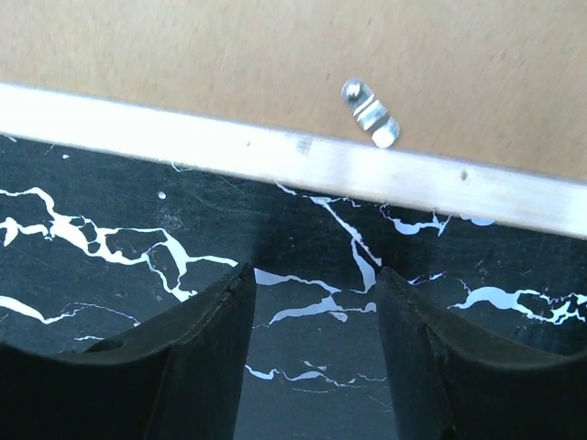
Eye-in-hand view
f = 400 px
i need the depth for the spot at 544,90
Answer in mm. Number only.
119
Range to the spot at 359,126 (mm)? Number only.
133
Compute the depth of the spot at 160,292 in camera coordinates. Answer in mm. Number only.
167
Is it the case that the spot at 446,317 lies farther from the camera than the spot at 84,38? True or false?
False.
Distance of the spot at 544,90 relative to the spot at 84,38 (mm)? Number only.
152
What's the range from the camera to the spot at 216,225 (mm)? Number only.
153
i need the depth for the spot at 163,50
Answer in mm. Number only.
135
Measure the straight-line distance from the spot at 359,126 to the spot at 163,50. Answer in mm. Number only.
70
